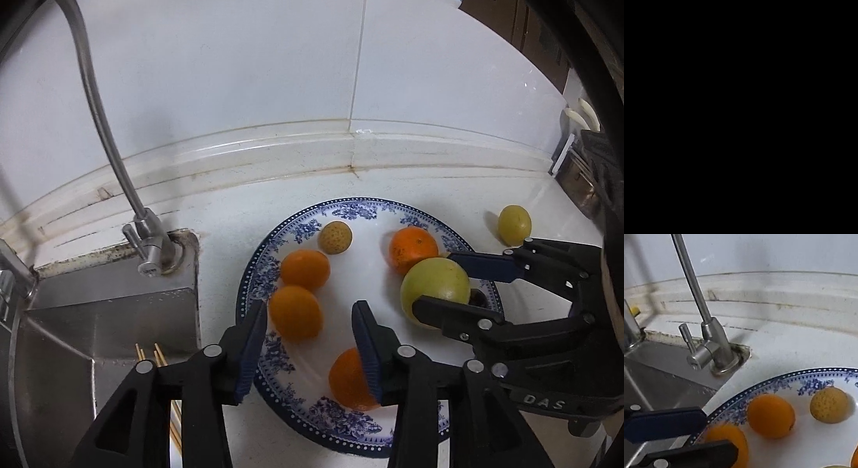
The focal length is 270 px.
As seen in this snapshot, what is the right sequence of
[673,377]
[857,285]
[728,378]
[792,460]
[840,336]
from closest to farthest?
[792,460]
[857,285]
[840,336]
[728,378]
[673,377]

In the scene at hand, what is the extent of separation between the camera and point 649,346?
0.464m

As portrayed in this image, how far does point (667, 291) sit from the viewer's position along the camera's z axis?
0.495 metres

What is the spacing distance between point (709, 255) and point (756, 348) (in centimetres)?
16.8

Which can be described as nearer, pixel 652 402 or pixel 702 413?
pixel 702 413

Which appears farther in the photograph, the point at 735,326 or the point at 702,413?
the point at 735,326

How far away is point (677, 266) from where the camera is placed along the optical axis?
1.448 ft

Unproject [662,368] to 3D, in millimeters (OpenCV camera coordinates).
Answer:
(-117, 19, 385)

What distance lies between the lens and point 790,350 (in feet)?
0.919

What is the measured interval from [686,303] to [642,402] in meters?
0.188

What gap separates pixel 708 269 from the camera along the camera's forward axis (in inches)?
15.47

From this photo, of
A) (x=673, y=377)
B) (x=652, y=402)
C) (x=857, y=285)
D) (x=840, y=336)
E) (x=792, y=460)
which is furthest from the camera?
(x=673, y=377)

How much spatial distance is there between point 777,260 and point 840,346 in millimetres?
126

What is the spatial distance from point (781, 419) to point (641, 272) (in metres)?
0.485

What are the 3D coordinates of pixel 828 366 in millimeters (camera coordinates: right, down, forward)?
(80, 14, 240)

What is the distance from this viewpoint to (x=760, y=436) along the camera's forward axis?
193mm

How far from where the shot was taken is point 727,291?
374 millimetres

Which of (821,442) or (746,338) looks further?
(746,338)

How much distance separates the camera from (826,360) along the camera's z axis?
0.811ft

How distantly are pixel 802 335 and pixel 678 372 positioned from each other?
169 millimetres

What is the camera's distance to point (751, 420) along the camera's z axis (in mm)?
186

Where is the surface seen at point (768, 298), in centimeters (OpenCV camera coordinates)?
(3.0, -6.4, 32.8)

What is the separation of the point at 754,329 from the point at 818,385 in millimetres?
152
